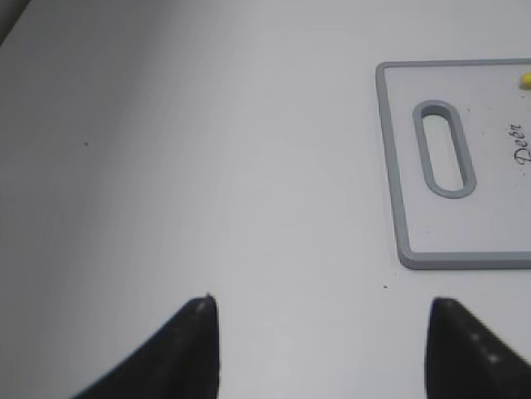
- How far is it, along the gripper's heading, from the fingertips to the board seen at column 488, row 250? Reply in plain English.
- The forward offset of the board seen at column 488, row 250 from the gripper's fingertips along the approach axis is 0.250 m.
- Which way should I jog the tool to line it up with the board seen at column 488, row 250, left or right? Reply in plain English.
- Compared with the jaws, the board seen at column 488, row 250 is off to the right.
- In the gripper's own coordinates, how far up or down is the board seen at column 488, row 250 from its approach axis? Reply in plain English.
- The TCP, moving up or down in the gripper's frame to center on the board seen at column 488, row 250, needs to go 0.101 m down.
